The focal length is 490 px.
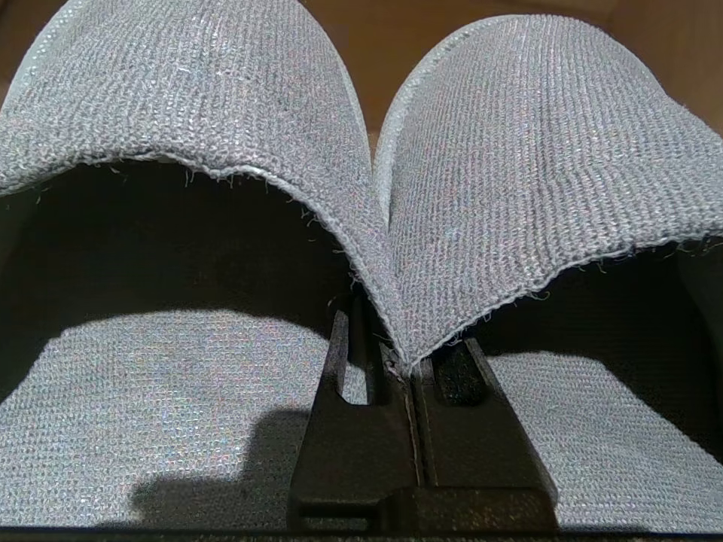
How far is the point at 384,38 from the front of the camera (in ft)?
2.888

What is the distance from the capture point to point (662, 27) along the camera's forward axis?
843 millimetres

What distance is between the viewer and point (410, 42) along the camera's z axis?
2.891ft

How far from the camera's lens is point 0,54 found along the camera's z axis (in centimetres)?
79.6

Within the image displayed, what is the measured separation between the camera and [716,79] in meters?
0.708

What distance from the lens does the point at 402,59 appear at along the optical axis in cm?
86.5
